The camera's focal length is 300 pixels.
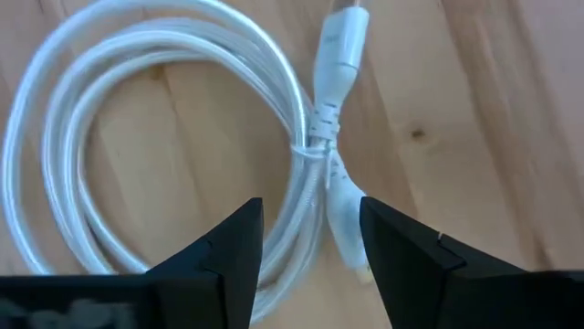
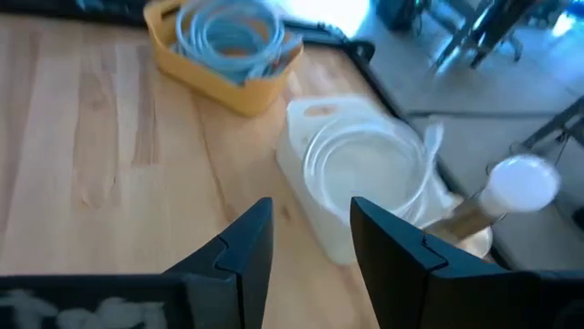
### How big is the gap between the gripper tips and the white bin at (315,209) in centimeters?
Approximately 22.6 centimeters.

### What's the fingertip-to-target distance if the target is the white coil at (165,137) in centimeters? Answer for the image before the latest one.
Approximately 8.4 centimeters.

